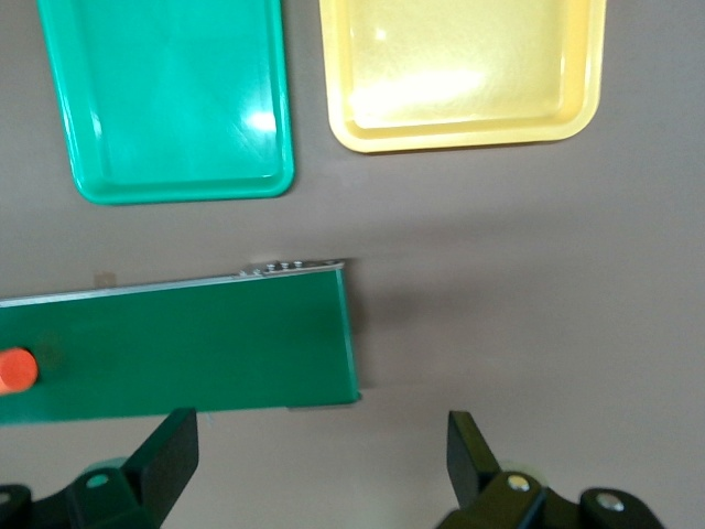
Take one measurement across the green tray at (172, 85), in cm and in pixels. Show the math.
Actual size ≈ 25.1 cm
Edges: (60, 103), (286, 92)
Size in the image = √((286 - 60)² + (103 - 92)²) = 226 px
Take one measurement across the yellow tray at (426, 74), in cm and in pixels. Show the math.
Actual size ≈ 26.6 cm
Edges: (326, 76), (599, 76)
Size in the image = 599 - 326 = 273 px
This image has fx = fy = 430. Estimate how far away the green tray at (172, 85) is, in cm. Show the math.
Distance from the camera = focal length × actual size / size in the image = 430 × 25.1 / 226 = 47.8 cm
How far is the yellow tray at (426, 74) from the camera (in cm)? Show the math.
Distance from the camera = focal length × actual size / size in the image = 430 × 26.6 / 273 = 41.9 cm
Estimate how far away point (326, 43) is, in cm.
42.2
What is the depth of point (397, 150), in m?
0.465
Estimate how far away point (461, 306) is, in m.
0.502
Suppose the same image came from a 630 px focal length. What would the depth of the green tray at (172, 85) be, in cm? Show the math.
Distance from the camera = focal length × actual size / size in the image = 630 × 25.1 / 226 = 70.0 cm
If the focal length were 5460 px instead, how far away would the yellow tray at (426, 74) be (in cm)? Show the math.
Distance from the camera = focal length × actual size / size in the image = 5460 × 26.6 / 273 = 532.0 cm
